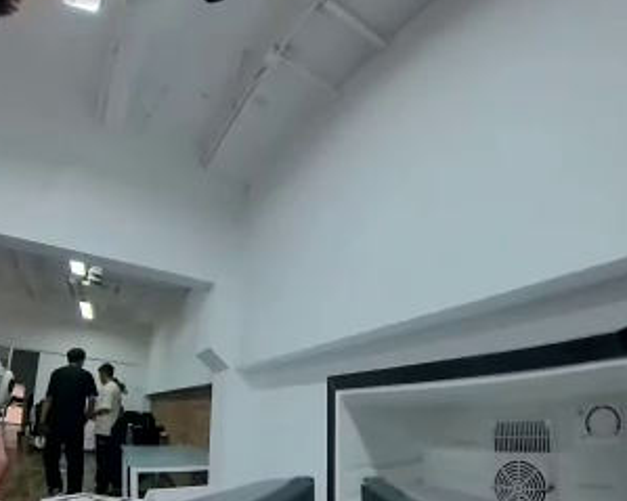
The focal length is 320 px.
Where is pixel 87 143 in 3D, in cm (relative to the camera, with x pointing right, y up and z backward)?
(-184.4, 95.7, -238.1)

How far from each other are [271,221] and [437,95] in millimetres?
1412

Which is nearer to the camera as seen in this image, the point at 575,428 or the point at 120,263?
the point at 575,428

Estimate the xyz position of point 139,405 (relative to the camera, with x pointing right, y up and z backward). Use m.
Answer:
(-3.395, -2.795, -5.171)

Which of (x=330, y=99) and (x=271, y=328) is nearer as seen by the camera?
(x=271, y=328)

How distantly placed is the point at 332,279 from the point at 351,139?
80.6 centimetres

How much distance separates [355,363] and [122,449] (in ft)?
9.724

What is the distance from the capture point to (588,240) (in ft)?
2.191

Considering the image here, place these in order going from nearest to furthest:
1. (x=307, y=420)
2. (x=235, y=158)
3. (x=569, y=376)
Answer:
1. (x=569, y=376)
2. (x=307, y=420)
3. (x=235, y=158)

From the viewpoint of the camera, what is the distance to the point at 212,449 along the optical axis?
2.072 metres

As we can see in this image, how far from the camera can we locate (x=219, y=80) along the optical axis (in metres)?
2.371

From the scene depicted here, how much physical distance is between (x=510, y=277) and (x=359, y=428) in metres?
0.667

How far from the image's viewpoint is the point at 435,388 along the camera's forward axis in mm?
309

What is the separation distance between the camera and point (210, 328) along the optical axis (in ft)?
7.531

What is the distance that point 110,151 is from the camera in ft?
8.086

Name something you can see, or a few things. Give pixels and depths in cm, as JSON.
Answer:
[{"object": "fridge", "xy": [495, 449], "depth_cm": 38.2}]

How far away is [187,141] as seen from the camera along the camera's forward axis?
9.531ft

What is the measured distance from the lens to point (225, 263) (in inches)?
102.43
